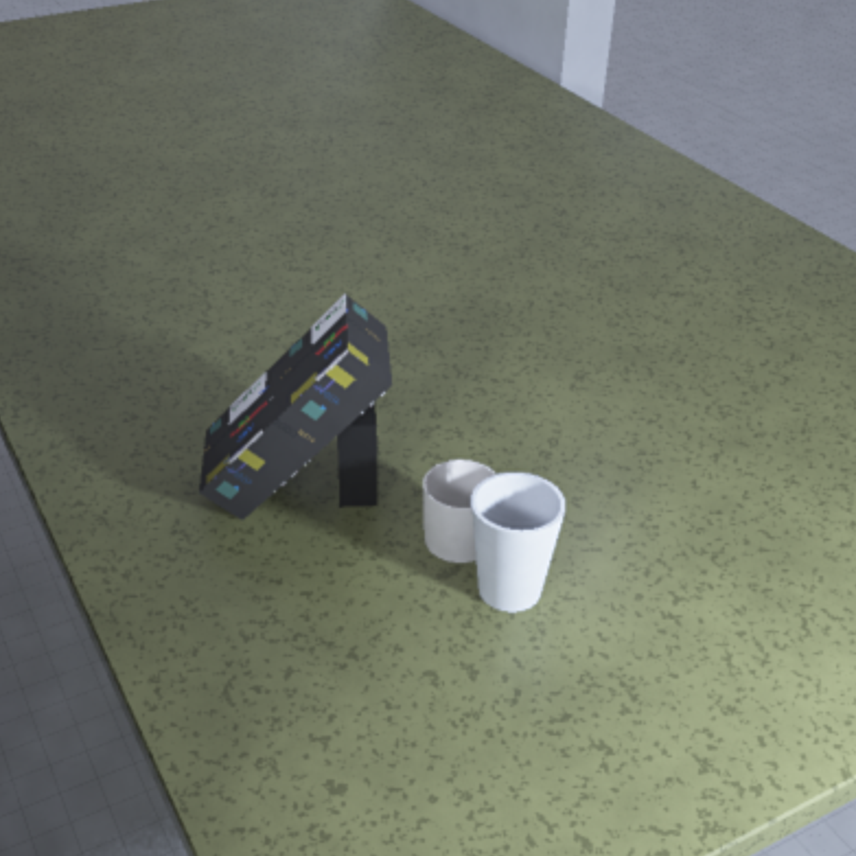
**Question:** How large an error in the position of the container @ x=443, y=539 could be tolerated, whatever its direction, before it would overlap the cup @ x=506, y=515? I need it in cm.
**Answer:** 0.8

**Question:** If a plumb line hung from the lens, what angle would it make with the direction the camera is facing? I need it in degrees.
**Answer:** 54

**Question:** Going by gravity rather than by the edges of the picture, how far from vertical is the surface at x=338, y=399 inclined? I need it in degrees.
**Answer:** 0

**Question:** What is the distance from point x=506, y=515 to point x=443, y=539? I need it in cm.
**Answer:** 5.4

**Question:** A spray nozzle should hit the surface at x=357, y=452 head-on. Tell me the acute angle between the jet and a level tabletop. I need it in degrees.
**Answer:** 0

